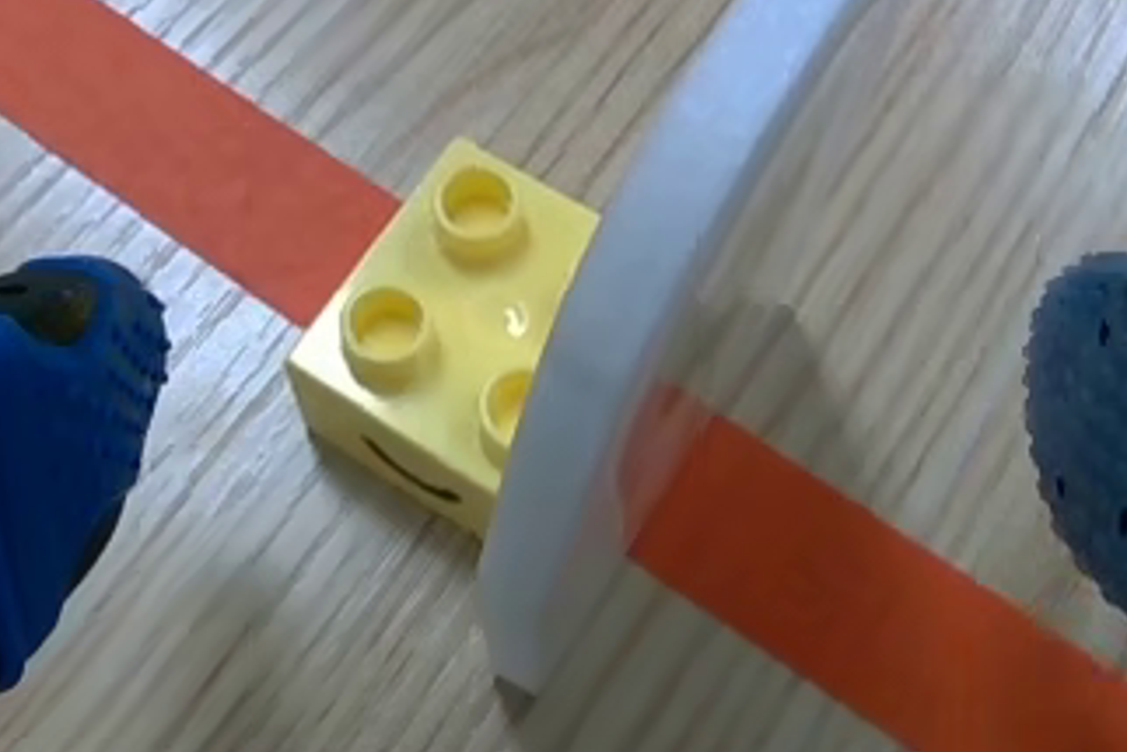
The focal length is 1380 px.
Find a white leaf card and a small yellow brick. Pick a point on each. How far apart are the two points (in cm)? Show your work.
White leaf card: pixel (645, 264), depth ≈ 8.0 cm
Small yellow brick: pixel (446, 337), depth ≈ 13.7 cm
Gap across the image ≈ 1.5 cm
Depth gap = 13.7 - 8.0 = 5.7 cm
Distance = sqrt(gap across the image^2 + depth gap^2) = sqrt(1.5^2 + 5.7^2) = 5.9 cm
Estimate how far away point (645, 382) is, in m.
0.085
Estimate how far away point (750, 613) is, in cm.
14.7
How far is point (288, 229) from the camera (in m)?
0.165
